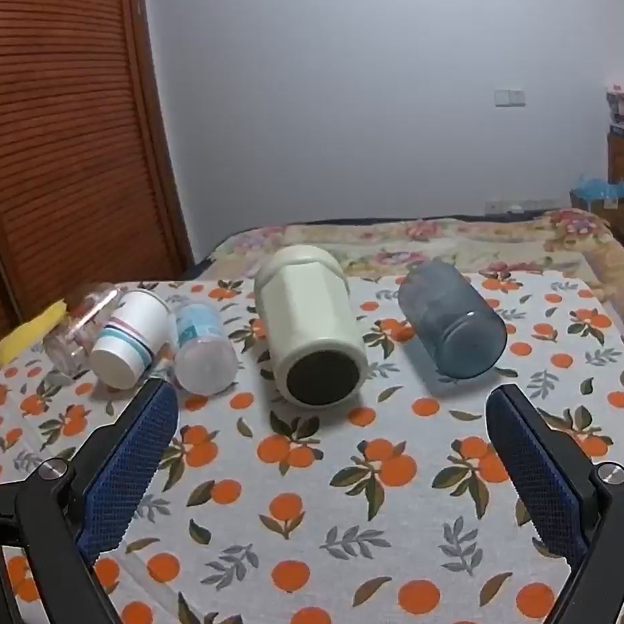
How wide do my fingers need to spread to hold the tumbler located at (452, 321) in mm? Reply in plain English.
Edge to edge, the tumbler located at (452, 321) spans 61 mm.
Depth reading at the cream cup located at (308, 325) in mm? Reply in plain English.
The cream cup located at (308, 325) is at a depth of 291 mm.
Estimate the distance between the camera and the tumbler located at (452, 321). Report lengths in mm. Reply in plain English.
Relative to the camera, the tumbler located at (452, 321) sits at a depth of 298 mm.
